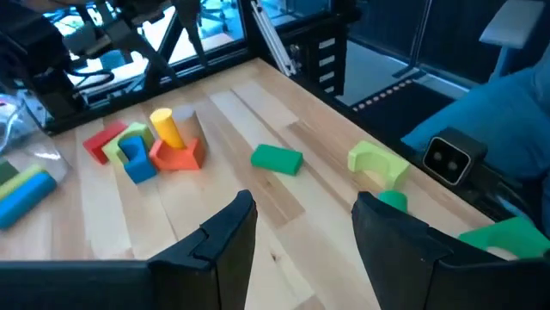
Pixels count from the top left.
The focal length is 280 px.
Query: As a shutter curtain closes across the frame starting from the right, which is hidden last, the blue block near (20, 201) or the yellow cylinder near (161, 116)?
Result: The blue block
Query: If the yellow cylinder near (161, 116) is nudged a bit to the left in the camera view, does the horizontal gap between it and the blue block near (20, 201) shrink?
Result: Yes
